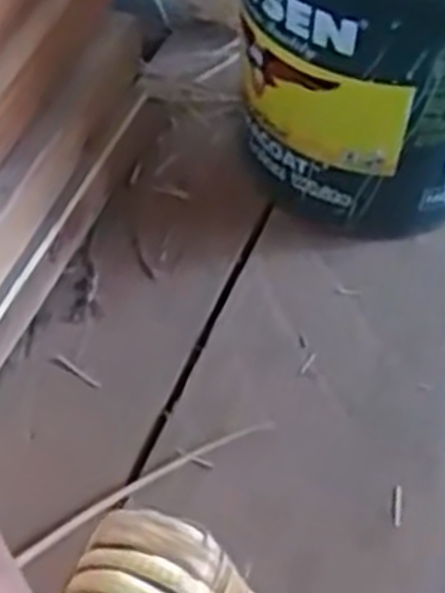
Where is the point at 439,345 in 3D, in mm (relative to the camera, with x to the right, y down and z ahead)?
(196, 44, 902)

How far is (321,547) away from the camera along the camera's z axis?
74.0 centimetres

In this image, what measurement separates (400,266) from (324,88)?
203 mm

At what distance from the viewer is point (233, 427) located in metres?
0.798

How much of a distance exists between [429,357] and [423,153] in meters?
0.182

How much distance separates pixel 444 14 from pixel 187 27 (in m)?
0.513

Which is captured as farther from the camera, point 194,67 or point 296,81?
point 194,67

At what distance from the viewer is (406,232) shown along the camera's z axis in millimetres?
960

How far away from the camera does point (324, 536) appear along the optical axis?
745 mm

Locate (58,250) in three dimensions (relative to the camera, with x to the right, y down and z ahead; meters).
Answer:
(-0.143, -0.041, 0.859)

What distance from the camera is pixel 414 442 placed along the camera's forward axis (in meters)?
0.811

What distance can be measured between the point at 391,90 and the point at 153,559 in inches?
23.88

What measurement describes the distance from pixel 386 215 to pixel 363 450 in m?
0.249

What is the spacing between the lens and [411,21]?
76.7 cm

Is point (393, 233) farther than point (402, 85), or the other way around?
point (393, 233)

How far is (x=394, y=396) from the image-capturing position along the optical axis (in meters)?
0.852

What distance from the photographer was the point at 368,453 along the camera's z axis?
0.794 metres

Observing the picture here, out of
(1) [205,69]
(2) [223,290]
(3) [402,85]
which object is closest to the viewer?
(3) [402,85]

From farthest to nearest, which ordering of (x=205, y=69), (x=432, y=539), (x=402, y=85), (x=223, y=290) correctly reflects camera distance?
(x=205, y=69) → (x=223, y=290) → (x=402, y=85) → (x=432, y=539)

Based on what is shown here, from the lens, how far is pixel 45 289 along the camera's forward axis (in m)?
0.847

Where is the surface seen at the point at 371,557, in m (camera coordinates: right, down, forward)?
(0.108, 0.189, 0.732)

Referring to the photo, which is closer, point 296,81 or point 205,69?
point 296,81

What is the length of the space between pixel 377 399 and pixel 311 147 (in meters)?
0.232
